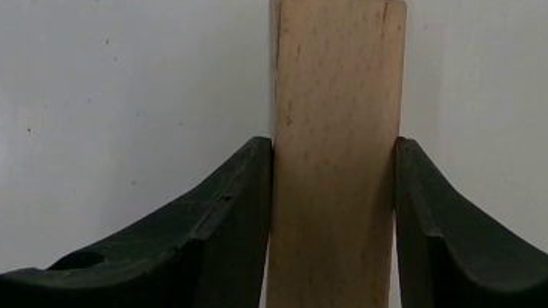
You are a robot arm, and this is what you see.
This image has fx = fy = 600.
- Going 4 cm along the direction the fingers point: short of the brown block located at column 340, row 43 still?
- no
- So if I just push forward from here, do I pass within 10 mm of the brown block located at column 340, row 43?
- no
